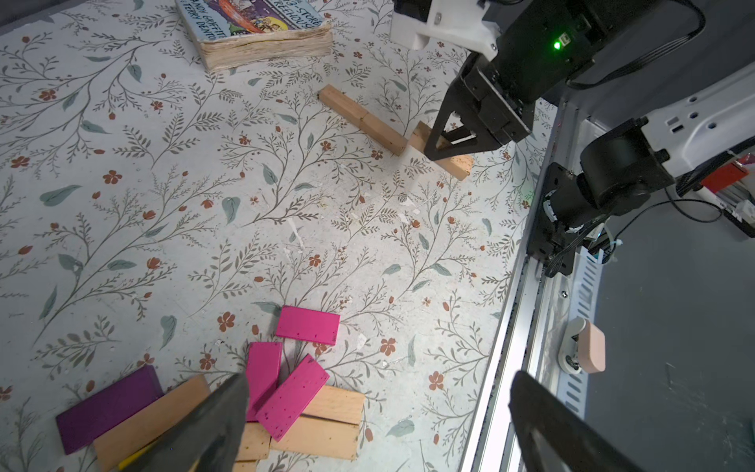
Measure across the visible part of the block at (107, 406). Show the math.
Actual size: about 2.9 cm
Edges: (99, 392), (117, 424)
Size in pixels = sqrt((117 - 99)^2 + (424 - 392)^2) = 37 px
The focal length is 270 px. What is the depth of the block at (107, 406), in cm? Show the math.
Depth = focal length * actual size / size in pixels = 270 * 2.9 / 37 = 21.2 cm
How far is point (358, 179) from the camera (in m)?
0.367
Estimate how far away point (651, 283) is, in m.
0.425
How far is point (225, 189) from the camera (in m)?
0.315
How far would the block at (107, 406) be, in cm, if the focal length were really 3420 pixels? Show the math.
Depth = focal length * actual size / size in pixels = 3420 * 2.9 / 37 = 268.1 cm
